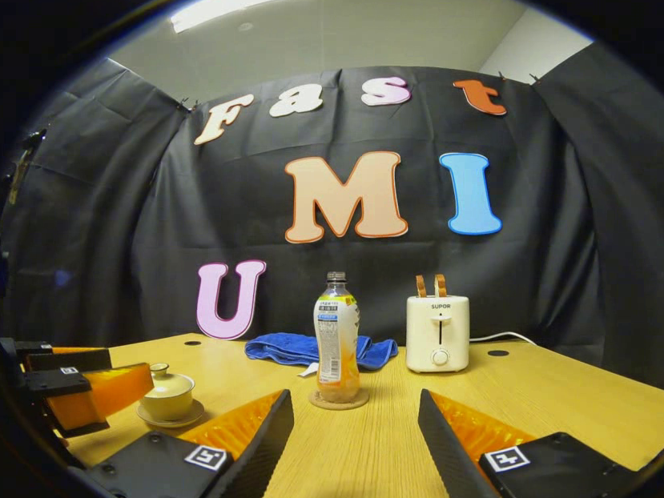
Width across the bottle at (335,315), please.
about 5.8 centimeters

